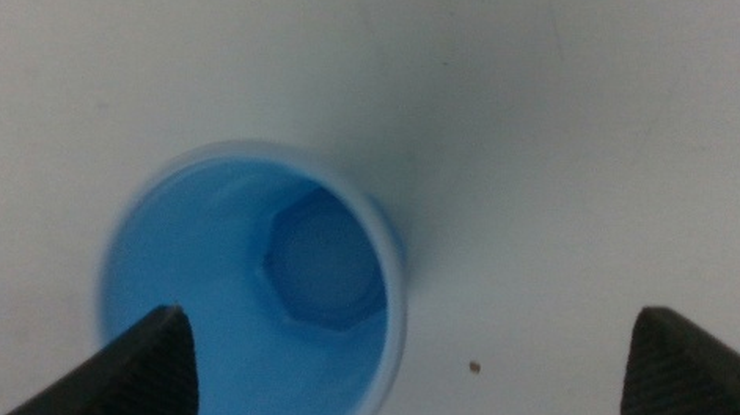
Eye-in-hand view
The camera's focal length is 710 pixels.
jaw tips to the cup at (261, 304) forward along the tool axis	10 centimetres
the cup at (261, 304) lateral side vs the fingertips	left
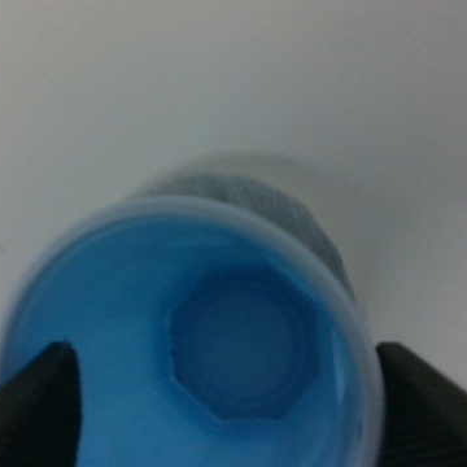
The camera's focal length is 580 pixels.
jaw tips to the cup at (201, 344) forward along the tool axis	6 centimetres
